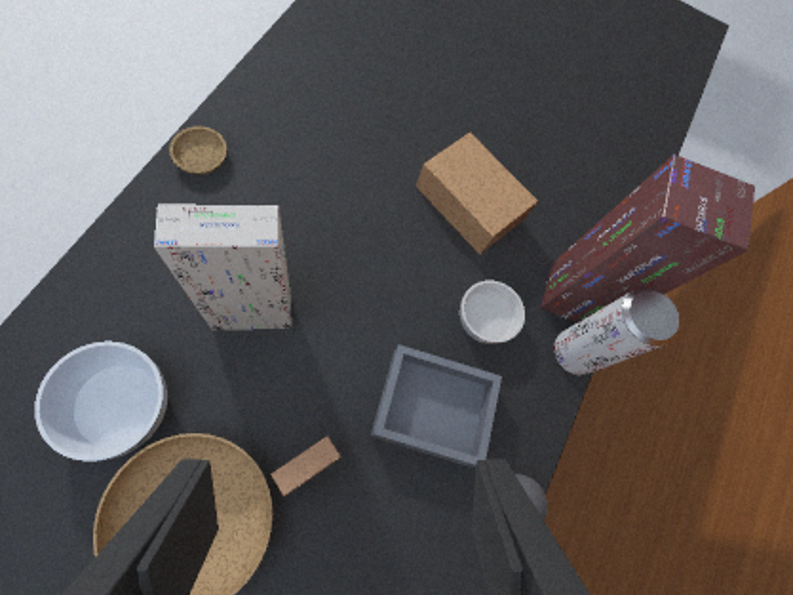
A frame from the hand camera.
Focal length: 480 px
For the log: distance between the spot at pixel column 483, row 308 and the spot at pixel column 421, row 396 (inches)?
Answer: 4.9
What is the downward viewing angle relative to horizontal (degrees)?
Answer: 67
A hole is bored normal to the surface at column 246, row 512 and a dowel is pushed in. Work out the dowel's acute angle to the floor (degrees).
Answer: 64
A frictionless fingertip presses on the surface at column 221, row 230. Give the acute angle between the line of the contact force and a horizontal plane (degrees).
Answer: 90
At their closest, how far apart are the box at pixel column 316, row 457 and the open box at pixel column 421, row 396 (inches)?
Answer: 1.7
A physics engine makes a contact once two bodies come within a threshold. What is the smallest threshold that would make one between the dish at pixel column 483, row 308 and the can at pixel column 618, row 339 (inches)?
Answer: 1.8
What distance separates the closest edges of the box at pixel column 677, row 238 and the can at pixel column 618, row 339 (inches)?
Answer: 0.4
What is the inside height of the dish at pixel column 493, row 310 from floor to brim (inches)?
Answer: 0.8
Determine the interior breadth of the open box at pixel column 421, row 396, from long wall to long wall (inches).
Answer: 3.0
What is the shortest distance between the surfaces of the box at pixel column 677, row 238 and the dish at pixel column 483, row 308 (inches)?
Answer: 1.3
